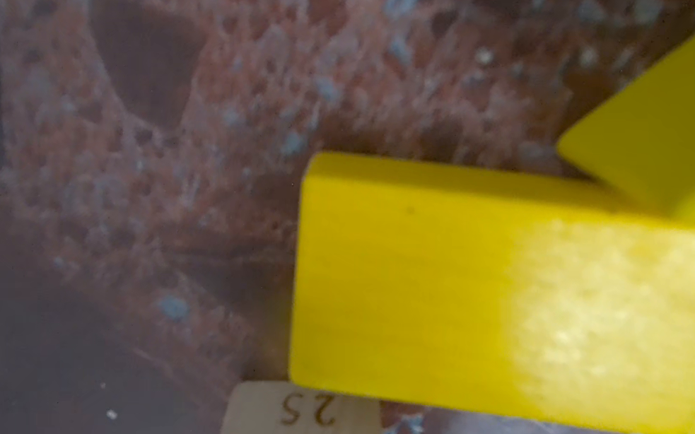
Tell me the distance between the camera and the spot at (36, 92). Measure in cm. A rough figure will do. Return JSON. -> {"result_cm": 7}
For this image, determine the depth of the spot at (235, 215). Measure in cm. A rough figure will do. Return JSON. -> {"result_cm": 7}
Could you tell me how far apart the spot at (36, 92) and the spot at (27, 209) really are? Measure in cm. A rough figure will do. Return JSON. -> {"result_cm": 2}
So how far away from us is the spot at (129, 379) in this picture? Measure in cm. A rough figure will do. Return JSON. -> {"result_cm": 8}
